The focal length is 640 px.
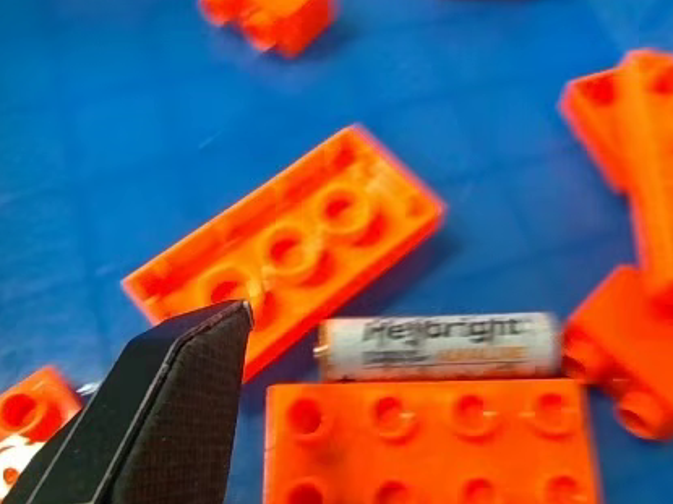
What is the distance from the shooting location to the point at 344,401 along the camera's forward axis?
0.118m

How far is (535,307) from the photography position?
5.47 inches

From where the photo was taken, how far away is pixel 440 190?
0.505ft

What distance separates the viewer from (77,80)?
0.554ft

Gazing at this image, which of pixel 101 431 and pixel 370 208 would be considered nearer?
pixel 101 431

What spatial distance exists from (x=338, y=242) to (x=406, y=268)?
0.018 meters

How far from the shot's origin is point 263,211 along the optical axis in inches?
5.49

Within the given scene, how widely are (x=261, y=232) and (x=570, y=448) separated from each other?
2.96 inches

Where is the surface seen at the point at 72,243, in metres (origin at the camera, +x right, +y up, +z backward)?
(-0.058, 0.002, -0.144)

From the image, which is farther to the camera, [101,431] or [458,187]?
[458,187]

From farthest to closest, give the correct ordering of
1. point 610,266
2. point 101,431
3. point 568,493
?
point 610,266, point 568,493, point 101,431

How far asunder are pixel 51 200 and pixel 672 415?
140 mm

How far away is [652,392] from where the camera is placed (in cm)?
11.7

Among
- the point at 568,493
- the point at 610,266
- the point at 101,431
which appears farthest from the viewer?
the point at 610,266

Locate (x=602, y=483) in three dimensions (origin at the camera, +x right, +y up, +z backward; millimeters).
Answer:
(51, -44, -117)

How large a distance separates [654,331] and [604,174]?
5.2 centimetres

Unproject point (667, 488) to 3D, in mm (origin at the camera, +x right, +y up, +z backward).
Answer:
(63, -45, -116)

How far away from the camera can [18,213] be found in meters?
0.148

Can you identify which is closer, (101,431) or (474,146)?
(101,431)

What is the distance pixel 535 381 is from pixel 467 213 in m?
0.046

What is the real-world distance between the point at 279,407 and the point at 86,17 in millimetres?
126

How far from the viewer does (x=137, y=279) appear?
0.432 ft

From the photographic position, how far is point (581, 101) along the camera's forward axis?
15.7cm
